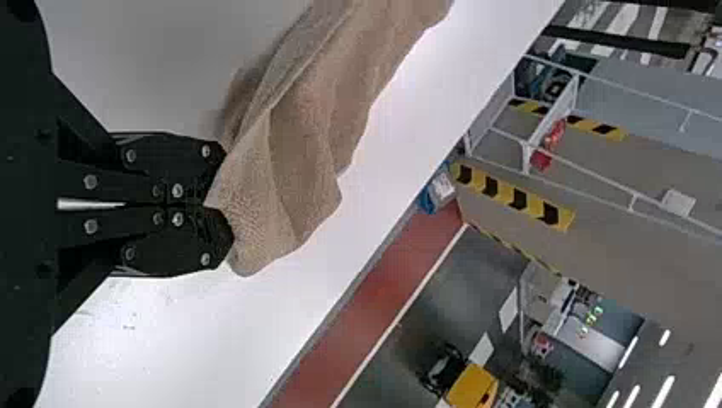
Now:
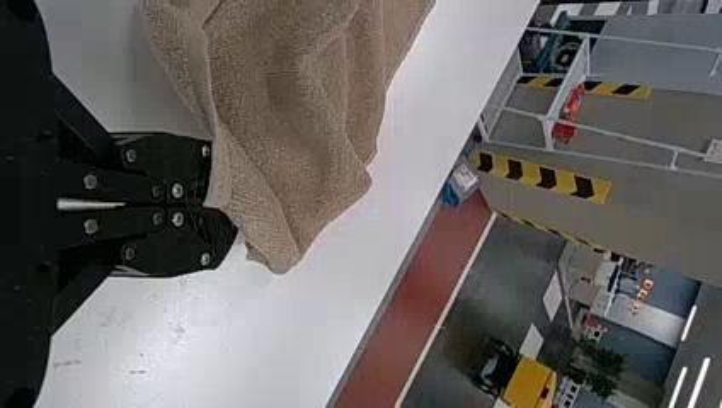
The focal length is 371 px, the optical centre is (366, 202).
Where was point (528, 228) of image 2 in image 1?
[495, 243]
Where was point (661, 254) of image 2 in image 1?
[609, 286]
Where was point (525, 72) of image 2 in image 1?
[516, 95]
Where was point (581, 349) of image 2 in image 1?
[527, 363]
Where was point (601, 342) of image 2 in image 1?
[547, 359]
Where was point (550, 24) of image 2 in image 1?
[548, 54]
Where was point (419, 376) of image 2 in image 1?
[369, 368]
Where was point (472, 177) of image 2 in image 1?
[450, 187]
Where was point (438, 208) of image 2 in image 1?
[413, 212]
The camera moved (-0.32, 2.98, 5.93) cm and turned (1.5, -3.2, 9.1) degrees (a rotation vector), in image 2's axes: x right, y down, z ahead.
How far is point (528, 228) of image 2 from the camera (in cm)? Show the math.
Match in image 1: (495, 243)
Lens distortion: small
Corrected for the turn = (495, 243) rotated by (-1.5, 3.2, -9.1) degrees = (525, 231)
Shift in x = 525 - 528 = -3 px, too small to triangulate
Depth ≈ 402.1 cm
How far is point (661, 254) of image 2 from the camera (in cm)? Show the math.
Match in image 1: (609, 286)
Lens distortion: small
Corrected for the turn = (609, 286) rotated by (-1.5, 3.2, -9.1) degrees = (653, 257)
Shift in x = 653 - 661 = -8 px, too small to triangulate
Depth ≈ 210.4 cm
